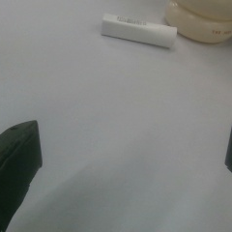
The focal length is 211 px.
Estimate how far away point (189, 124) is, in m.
0.183
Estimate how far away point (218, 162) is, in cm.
16.1
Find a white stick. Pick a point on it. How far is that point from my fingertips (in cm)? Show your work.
Where the fingertips would meet: at (131, 129), depth: about 11.4 cm
White stick: at (138, 29), depth: about 24.4 cm
Ahead = object depth - fingertip depth = 24.4 - 11.4 = 13.0 cm
Right of the fingertips: about 2.0 cm
Down from the fingertips: about -10.9 cm
Total distance = sqrt(ahead^2 + right^2 + down^2) = sqrt(13.0^2 + 2.0^2 + (-10.9)^2) = 17.1 cm
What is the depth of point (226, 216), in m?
0.134
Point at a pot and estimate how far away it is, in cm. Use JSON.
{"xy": [209, 21], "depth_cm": 25.9}
